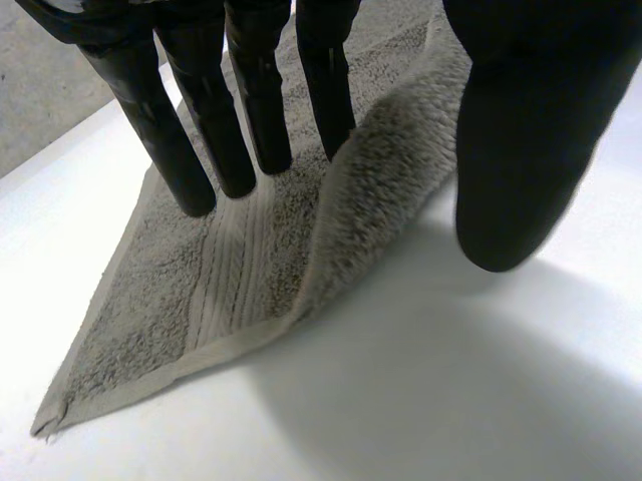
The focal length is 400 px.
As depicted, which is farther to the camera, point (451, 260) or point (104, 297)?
point (104, 297)

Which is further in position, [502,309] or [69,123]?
[69,123]

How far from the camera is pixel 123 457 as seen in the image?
127mm

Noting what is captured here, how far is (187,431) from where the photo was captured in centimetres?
12.4

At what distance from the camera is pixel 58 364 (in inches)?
7.02

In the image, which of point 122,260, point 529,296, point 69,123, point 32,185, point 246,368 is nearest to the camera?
point 529,296

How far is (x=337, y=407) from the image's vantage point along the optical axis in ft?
0.360

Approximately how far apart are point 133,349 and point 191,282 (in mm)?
36

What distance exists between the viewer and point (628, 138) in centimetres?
13.1

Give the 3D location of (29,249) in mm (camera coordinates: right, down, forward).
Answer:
(-224, 4, 298)

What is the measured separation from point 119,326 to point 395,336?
0.421 feet

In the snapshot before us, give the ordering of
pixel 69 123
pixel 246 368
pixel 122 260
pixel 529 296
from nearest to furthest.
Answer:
pixel 529 296 → pixel 246 368 → pixel 122 260 → pixel 69 123

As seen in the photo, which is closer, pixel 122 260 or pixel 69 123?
pixel 122 260

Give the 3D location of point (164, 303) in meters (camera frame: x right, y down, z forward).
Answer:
(-0.066, 0.025, 0.164)

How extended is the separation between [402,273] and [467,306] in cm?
2.4

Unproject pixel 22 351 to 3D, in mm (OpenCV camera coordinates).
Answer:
(-154, 55, 200)

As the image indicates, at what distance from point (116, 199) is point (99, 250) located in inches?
2.44

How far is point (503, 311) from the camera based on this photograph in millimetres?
110

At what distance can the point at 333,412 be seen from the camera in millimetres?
109

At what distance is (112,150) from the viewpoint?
1.284 ft

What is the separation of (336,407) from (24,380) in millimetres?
161

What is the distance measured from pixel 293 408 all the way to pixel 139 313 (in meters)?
0.093

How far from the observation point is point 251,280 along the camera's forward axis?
0.160 meters
